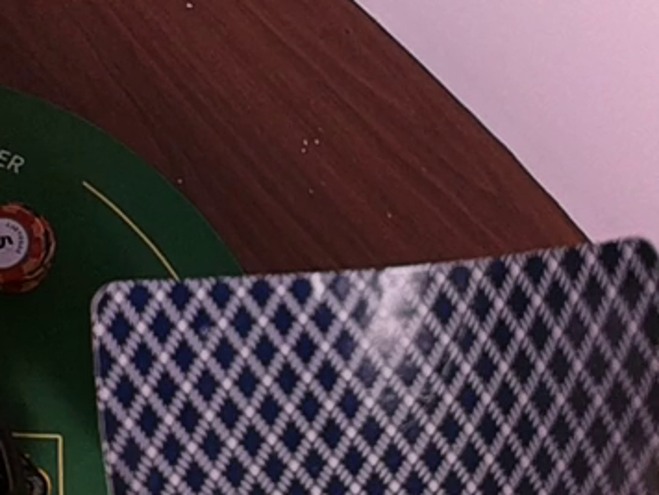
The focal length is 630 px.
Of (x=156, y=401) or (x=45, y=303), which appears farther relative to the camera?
(x=45, y=303)

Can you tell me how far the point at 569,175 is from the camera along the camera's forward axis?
1.563ft

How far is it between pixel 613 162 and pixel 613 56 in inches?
3.32

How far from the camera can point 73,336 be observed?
300 mm

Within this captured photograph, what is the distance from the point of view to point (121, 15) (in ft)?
1.331

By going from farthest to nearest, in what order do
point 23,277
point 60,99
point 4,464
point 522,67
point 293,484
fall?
point 522,67 > point 60,99 > point 23,277 > point 4,464 > point 293,484

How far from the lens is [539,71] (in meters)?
0.447

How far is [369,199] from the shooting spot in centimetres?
41.5

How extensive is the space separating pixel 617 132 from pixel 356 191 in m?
0.204

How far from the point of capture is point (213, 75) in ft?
1.350

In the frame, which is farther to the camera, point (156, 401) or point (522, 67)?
point (522, 67)

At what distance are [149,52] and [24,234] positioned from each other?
0.577 ft

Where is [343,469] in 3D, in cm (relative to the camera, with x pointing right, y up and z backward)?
(0.1, -2.2, -6.0)

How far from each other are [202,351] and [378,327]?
0.018 m

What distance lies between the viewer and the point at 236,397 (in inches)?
2.39

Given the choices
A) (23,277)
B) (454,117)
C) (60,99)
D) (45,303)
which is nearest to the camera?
(23,277)

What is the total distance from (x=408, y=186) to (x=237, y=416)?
1.256ft

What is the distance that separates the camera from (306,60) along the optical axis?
1.480ft

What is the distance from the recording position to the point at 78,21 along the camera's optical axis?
0.390 m

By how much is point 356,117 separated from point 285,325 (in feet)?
1.296

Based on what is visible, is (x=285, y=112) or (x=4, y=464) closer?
(x=4, y=464)

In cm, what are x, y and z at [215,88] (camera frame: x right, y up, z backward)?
(-7.6, 10.7, -40.8)

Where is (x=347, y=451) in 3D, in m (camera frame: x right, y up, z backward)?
(0.002, -0.020, -0.060)
